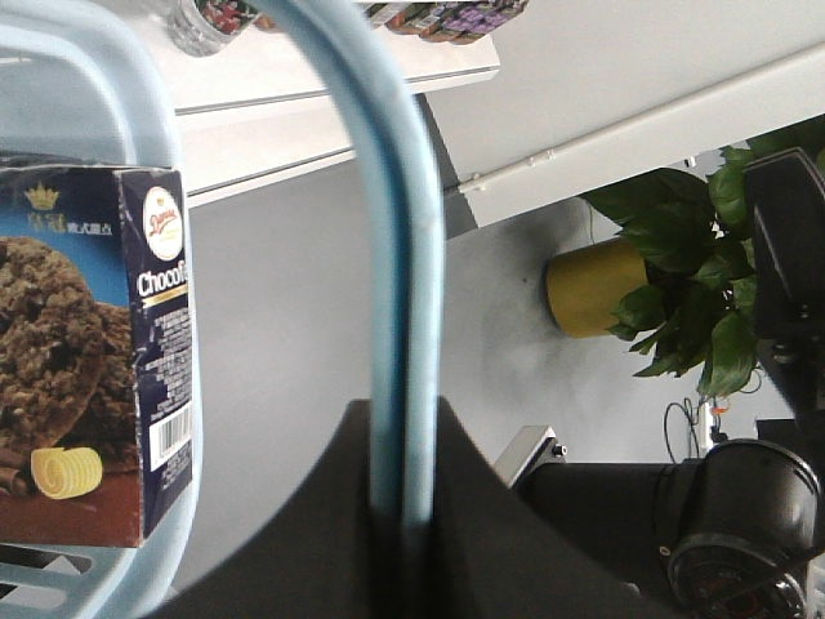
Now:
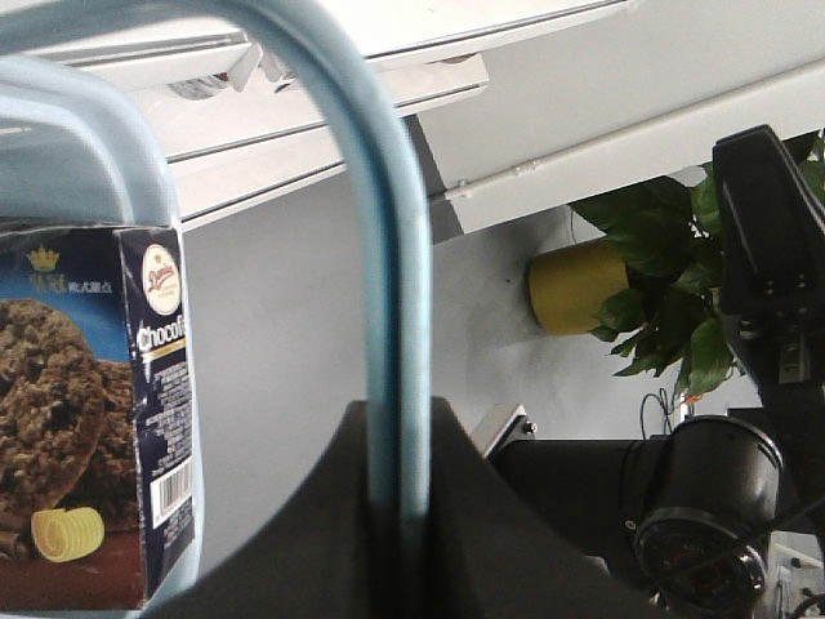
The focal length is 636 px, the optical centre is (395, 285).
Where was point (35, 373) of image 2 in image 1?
[34, 312]
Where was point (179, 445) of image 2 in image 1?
[179, 390]
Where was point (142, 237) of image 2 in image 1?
[144, 179]
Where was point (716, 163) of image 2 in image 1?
moved
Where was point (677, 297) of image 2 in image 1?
[697, 293]
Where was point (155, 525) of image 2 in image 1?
[153, 467]
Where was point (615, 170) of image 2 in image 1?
[631, 162]
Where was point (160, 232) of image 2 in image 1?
[163, 174]
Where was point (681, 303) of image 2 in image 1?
[701, 300]
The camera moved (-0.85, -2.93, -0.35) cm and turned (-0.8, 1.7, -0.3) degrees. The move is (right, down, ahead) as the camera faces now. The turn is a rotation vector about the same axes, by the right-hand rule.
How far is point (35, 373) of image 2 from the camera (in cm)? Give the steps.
Same point in image 1: (34, 312)
Lens distortion: small
Corrected for the turn = (34, 312) rotated by (0.8, -1.7, 0.3) degrees = (9, 302)
Parallax in y = 302 - 373 = -71 px
Pixels from centre = 302 - 285 = 17 px
Depth = (focal length * move down - pixels from centre * move ahead) / parallax = (636 * (-2.93) - 17 * (-0.35)) / (-71) = (-1863.48 - (-5.95)) / (-71) = -1857.53 / (-71) = 26.2 cm
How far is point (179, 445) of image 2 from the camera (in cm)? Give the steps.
Same point in image 1: (179, 390)
Lens distortion: small
Corrected for the turn = (179, 390) rotated by (0.8, -1.7, 0.3) degrees = (158, 381)
Parallax in y = 381 - 445 = -64 px
Pixels from centre = 381 - 285 = 96 px
Depth = (focal length * move down - pixels from centre * move ahead) / parallax = (636 * (-2.93) - 96 * (-0.35)) / (-64) = (-1863.48 - (-33.6)) / (-64) = -1829.88 / (-64) = 28.6 cm
